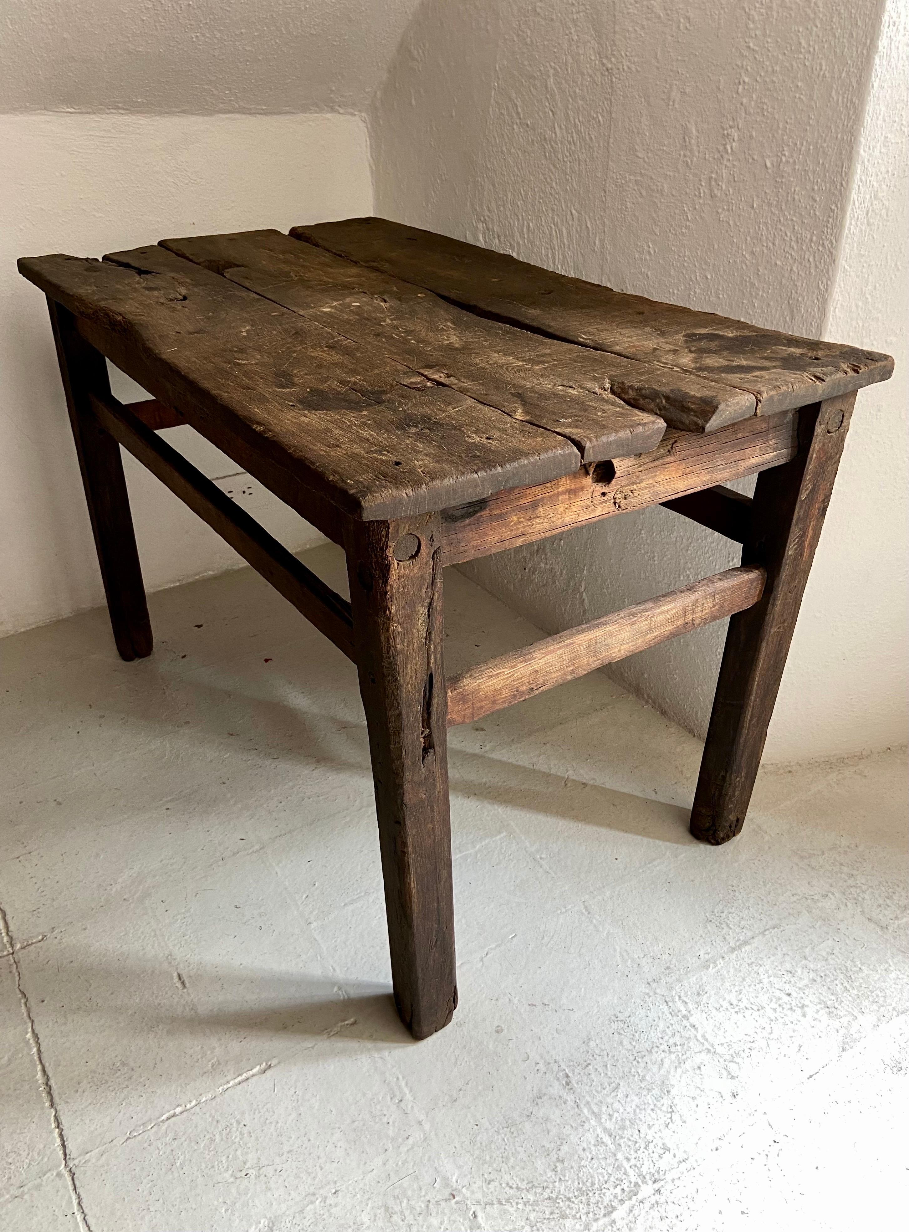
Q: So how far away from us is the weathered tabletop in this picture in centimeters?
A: 187
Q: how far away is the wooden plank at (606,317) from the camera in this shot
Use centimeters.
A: 204
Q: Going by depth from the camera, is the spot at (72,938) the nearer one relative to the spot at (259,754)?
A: yes
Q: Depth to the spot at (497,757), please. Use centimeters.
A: 254
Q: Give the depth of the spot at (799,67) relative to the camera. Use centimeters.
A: 198
